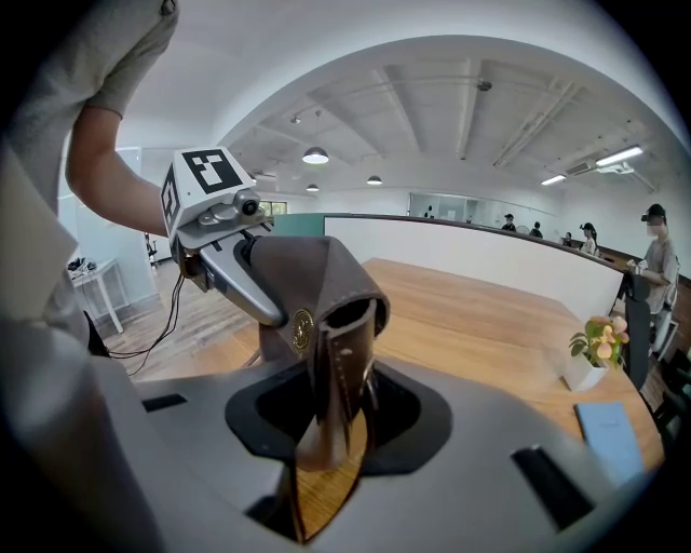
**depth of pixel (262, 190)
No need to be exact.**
About 521 cm.

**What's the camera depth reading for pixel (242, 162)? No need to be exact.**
About 455 cm.

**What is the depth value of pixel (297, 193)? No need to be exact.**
About 610 cm.

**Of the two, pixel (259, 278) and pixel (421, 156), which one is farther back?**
Pixel (421, 156).

